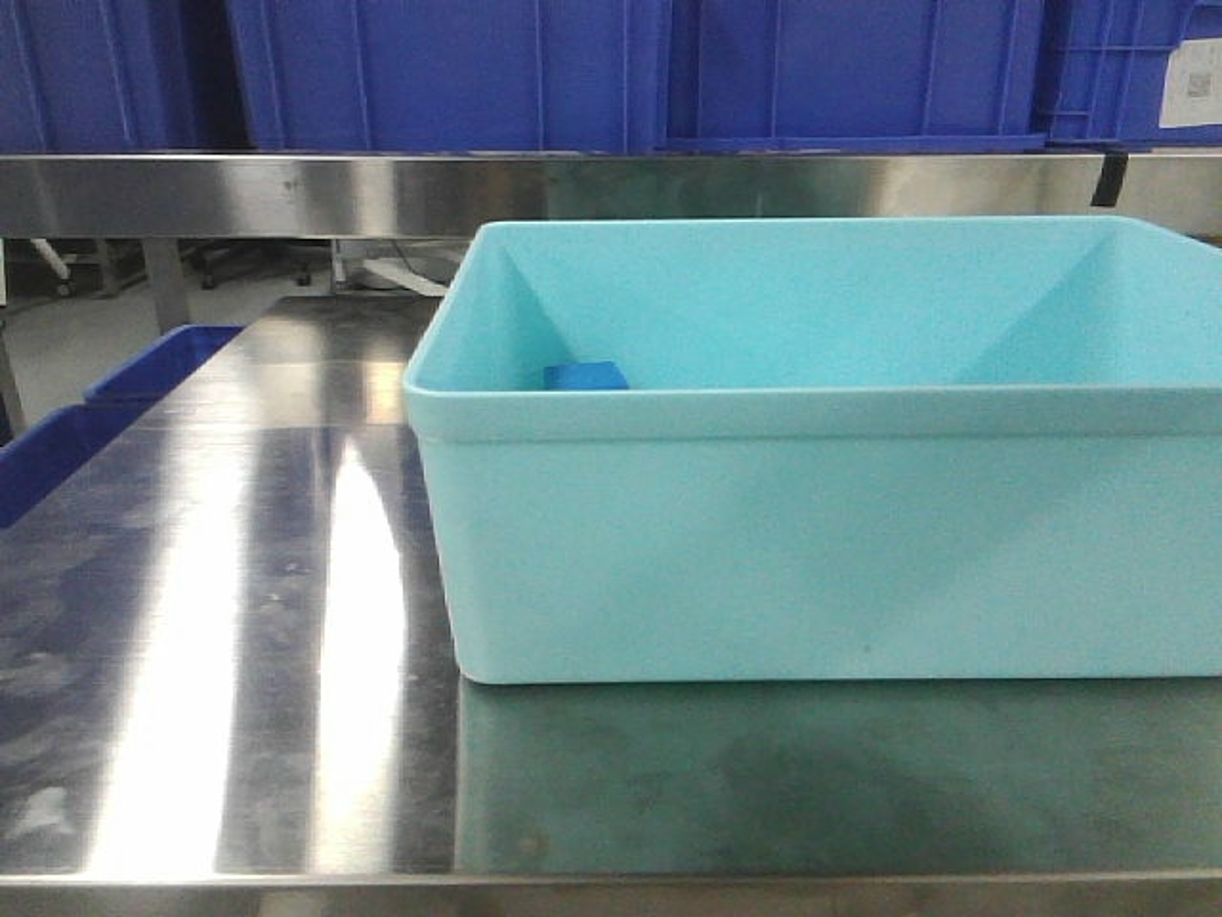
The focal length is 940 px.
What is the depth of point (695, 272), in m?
0.470
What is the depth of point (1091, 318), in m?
0.476
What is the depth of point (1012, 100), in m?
0.847
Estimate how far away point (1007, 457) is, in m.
0.260
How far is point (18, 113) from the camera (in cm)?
72.3
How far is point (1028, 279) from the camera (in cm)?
47.6
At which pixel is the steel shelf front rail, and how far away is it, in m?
(235, 195), 0.690 m
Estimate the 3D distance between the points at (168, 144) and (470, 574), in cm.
61.6
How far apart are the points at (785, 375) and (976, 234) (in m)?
0.116
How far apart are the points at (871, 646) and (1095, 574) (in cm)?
6.8
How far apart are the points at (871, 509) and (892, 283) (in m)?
0.240
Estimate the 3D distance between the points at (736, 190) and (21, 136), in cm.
55.2
